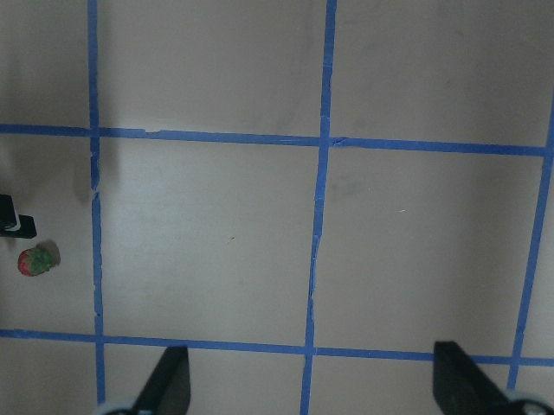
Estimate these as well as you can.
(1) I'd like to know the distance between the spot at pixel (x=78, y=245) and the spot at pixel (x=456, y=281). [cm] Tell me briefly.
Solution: About 42.3 centimetres.
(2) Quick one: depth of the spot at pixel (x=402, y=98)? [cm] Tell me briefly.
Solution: Roughly 41.5 centimetres.
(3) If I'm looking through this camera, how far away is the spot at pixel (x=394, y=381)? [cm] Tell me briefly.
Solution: Somewhere near 46.9 centimetres.
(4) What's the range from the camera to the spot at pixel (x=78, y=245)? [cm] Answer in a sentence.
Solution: Its depth is about 44.9 centimetres.
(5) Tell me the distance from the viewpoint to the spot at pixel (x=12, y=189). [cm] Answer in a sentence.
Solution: Its depth is about 43.9 centimetres.
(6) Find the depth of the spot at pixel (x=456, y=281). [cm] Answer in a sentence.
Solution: I'd estimate 44.7 centimetres.
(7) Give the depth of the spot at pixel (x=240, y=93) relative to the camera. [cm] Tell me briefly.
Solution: Looks like 41.8 centimetres.
